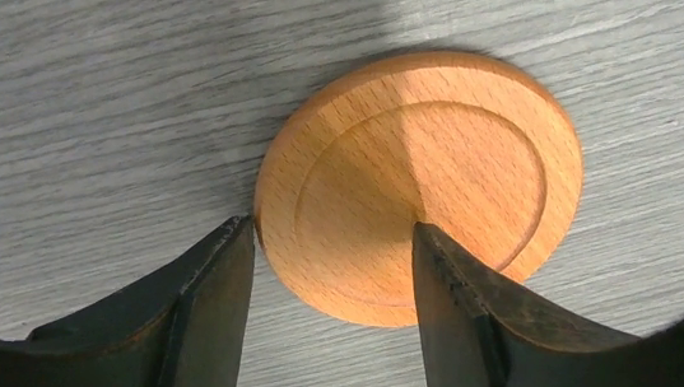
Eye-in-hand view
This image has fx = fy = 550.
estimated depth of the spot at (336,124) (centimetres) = 13.2
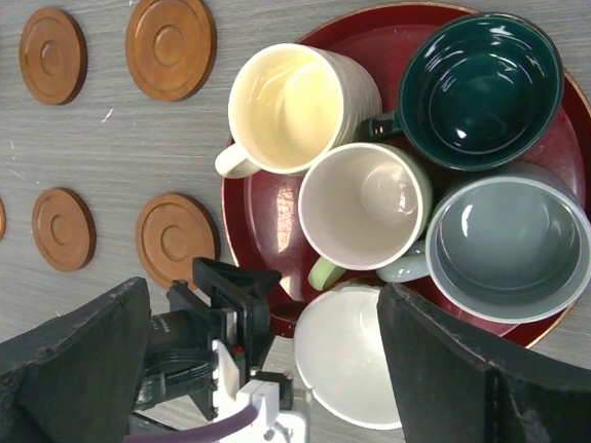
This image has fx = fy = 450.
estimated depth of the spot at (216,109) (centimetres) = 44.2
